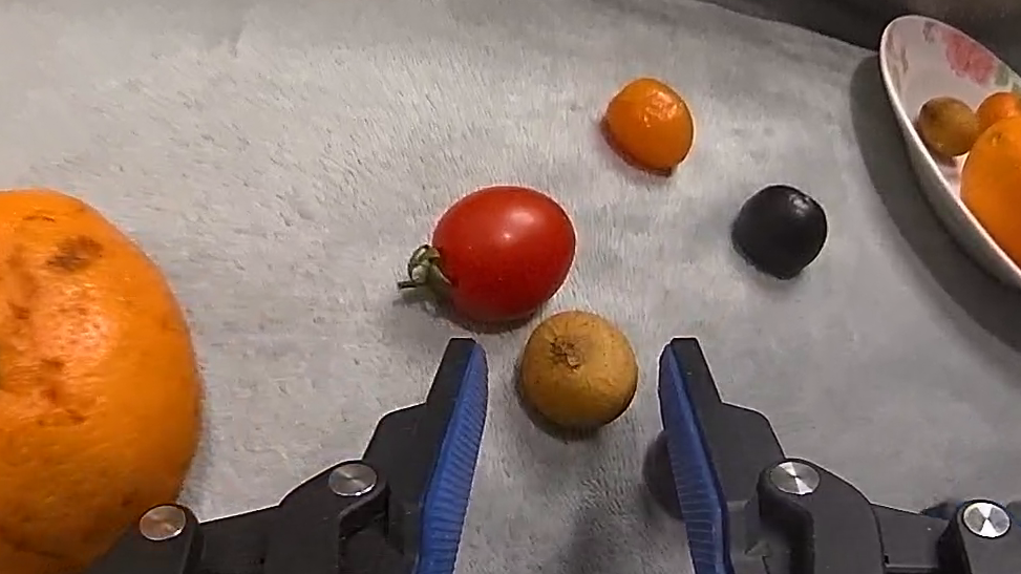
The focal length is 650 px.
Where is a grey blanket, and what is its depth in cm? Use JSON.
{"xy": [269, 78], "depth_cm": 17.1}
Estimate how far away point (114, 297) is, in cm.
8.3
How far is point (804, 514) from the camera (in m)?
0.071
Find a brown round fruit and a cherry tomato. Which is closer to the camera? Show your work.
Brown round fruit: pixel (951, 125), depth ≈ 25.4 cm
Cherry tomato: pixel (502, 248), depth ≈ 13.9 cm
Depths: 13.9 < 25.4
Closer to the camera: cherry tomato
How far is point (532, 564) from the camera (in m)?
0.119
